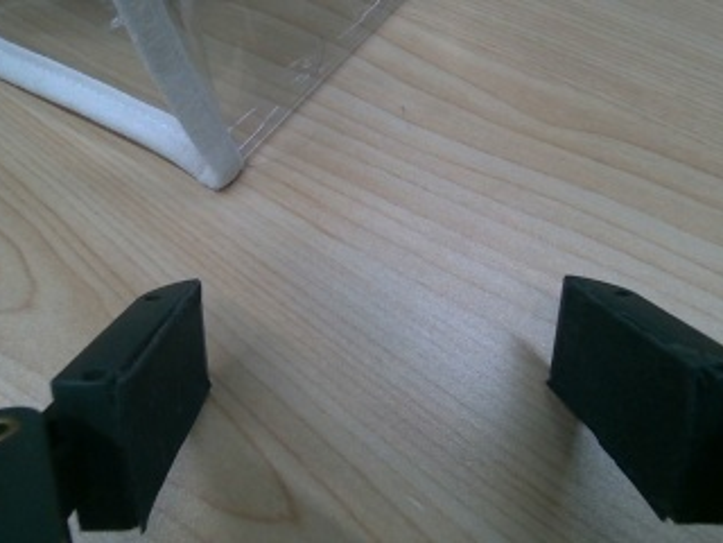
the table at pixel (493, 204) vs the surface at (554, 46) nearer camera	the table at pixel (493, 204)
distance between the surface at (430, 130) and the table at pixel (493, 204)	0.029 m
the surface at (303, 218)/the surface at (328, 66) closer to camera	the surface at (303, 218)
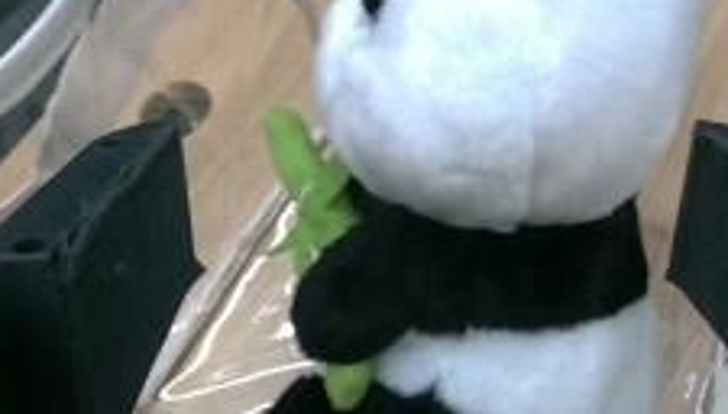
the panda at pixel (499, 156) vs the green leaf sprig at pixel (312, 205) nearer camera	the panda
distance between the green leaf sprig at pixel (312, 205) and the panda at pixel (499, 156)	0.102 m
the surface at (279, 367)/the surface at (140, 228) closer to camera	the surface at (140, 228)
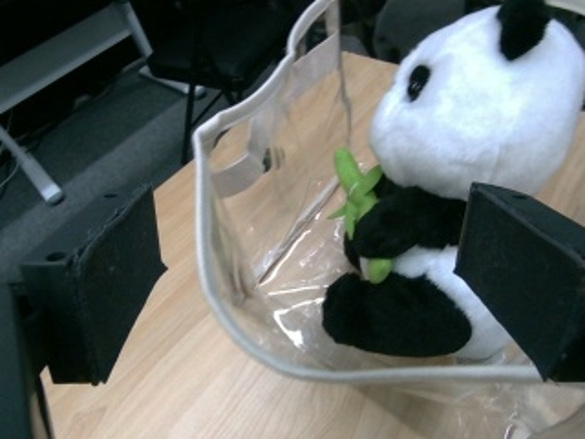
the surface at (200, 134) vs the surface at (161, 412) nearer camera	the surface at (200, 134)
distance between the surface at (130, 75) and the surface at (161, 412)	2.043 m
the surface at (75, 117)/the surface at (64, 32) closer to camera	the surface at (64, 32)
